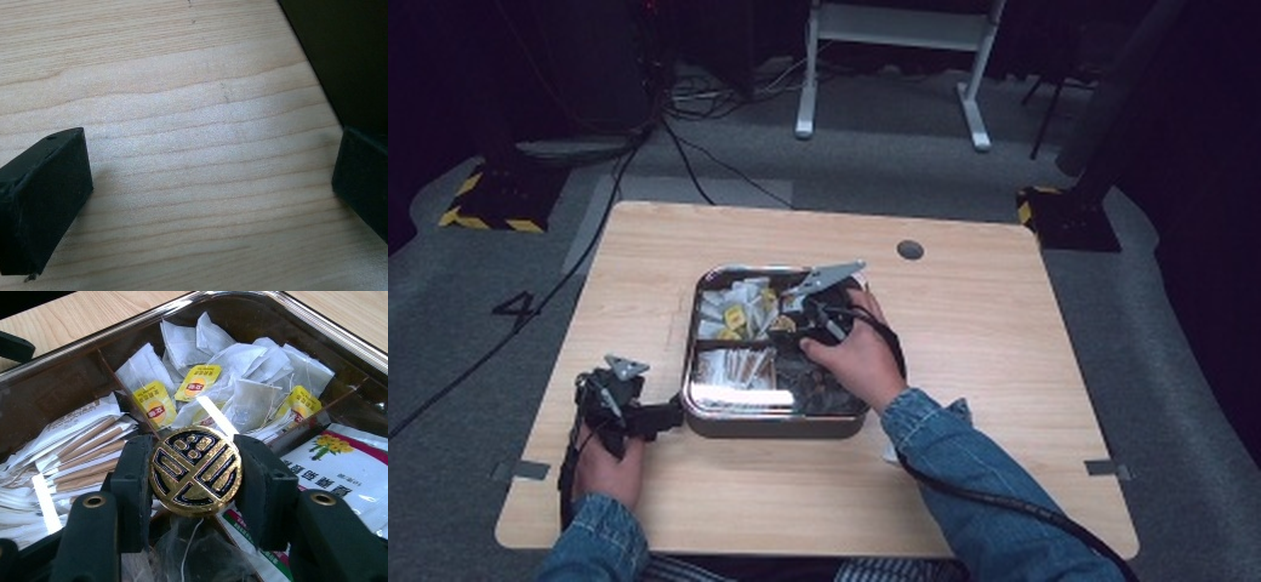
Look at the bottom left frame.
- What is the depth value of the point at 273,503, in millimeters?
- Estimated at 74 mm.
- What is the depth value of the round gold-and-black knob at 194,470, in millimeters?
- Estimated at 88 mm.
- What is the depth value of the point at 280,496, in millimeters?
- Estimated at 74 mm.
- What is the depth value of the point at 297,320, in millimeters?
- Estimated at 188 mm.
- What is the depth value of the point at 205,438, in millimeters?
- Estimated at 95 mm.
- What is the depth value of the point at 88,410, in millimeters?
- Estimated at 183 mm.
